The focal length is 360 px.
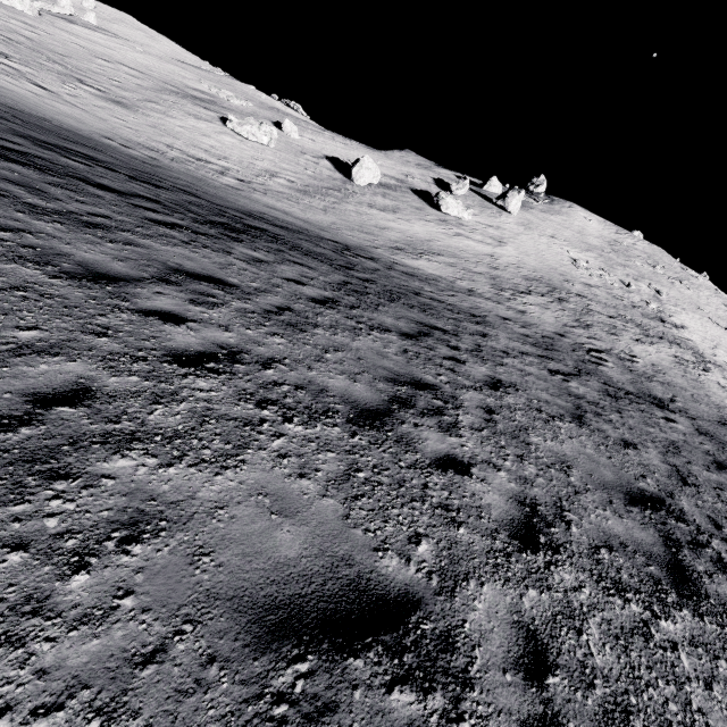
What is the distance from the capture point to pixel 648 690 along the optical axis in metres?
2.79

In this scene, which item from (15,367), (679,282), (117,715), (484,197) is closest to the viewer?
(117,715)

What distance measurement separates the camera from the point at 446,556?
124 inches

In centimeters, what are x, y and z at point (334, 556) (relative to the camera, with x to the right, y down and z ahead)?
(-21, 143, 270)

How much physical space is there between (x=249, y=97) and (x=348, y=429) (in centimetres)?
4898

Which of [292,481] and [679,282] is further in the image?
[679,282]

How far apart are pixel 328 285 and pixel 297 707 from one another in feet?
27.9

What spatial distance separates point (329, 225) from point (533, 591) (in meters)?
19.2

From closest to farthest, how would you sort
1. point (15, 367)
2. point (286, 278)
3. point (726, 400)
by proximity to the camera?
point (15, 367), point (286, 278), point (726, 400)

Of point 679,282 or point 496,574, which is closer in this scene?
point 496,574

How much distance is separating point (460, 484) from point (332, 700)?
2579 millimetres

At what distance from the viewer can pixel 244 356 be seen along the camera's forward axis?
4.68 metres

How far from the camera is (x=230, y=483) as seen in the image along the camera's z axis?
2.88 metres

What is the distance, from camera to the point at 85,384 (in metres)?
3.16

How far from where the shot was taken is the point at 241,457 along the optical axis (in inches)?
125

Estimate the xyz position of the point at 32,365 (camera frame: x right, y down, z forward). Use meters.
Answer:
(-2.83, 0.01, 3.11)

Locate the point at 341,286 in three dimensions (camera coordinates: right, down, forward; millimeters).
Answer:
(-600, -2076, 9844)

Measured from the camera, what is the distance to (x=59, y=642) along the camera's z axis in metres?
1.71

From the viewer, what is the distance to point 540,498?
15.0 ft

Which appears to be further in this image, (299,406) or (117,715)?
(299,406)

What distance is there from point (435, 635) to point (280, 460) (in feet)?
5.89

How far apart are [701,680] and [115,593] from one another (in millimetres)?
4595

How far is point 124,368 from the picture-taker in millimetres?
3543
